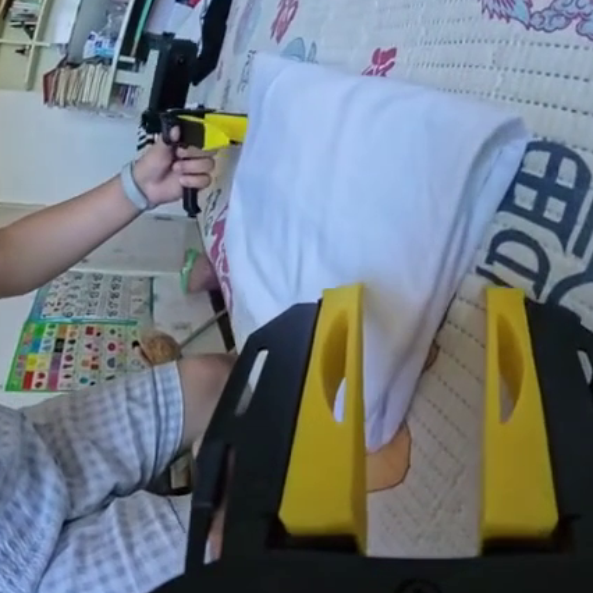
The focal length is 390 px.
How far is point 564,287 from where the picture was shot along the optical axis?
113 millimetres

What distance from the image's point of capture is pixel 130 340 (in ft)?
6.339

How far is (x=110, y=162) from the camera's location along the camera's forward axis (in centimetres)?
296.2

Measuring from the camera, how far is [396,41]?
0.665 feet

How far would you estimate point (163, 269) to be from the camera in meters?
2.593

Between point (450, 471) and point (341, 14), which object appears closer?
point (450, 471)

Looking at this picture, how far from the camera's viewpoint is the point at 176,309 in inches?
88.42

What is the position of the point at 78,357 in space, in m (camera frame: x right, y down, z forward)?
(-1.028, 0.265, 1.738)

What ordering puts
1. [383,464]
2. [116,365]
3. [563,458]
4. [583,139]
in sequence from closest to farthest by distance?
1. [563,458]
2. [583,139]
3. [383,464]
4. [116,365]

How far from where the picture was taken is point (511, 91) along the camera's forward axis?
130mm

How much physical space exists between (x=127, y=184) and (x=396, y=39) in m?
0.433

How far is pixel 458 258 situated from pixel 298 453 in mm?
109

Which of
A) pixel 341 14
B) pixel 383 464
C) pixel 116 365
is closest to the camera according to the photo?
pixel 383 464

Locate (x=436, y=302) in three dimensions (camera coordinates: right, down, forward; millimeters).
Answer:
(57, 2, 155)

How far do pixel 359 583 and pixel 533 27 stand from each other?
18.8 centimetres

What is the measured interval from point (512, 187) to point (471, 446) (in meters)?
0.112

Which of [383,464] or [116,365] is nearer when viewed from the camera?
[383,464]

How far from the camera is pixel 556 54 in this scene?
0.109 meters

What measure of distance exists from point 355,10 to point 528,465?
309 mm

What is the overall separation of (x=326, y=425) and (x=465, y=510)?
0.399 ft

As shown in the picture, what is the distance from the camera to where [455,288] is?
15.8cm

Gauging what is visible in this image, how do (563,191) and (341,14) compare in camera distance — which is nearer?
(563,191)

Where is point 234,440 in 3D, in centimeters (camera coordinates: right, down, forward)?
(-1.4, 2.9, 8.0)
